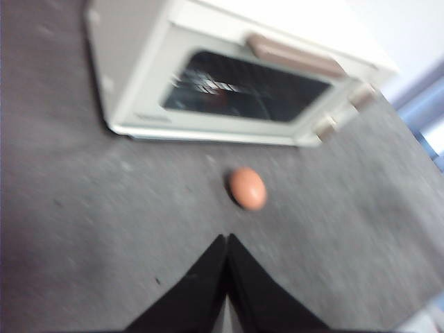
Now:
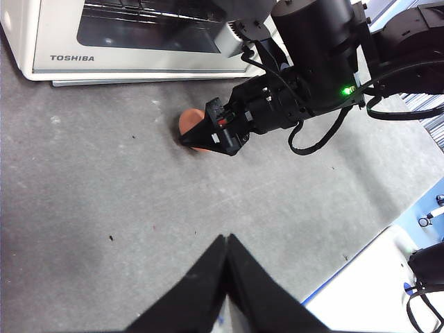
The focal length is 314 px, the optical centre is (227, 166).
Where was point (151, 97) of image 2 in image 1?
[209, 155]
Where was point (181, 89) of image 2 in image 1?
[235, 151]
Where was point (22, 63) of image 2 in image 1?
[112, 118]
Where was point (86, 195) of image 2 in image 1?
[143, 236]
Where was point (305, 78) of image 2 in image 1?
moved
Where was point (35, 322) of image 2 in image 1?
out of view
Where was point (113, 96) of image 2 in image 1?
[176, 150]
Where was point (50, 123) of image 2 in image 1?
[121, 169]
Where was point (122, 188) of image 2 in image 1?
[174, 234]
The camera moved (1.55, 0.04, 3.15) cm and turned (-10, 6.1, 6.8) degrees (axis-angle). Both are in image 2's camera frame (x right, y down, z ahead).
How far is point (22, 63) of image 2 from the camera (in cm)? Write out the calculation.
Match in image 1: (112, 118)
Lens distortion: small
With the camera's turn undone = (112, 118) rotated by (10, -6.1, -6.8) degrees = (58, 74)
Shift in x = 58 − 22 = 36 px
Pixels from centre = 58 − 227 = -169 px
Depth = (focal length × move right − pixels from centre × move ahead) ÷ shift = (314 × 1.55 − (-169) × 3.15) ÷ 36 = (486.7 − (-532.35)) ÷ 36 = 1019.05 ÷ 36 = 28.3 cm
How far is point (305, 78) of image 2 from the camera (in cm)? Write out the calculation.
Match in image 1: it moved, so can't triangulate
Estimated depth ≈ 29.0 cm
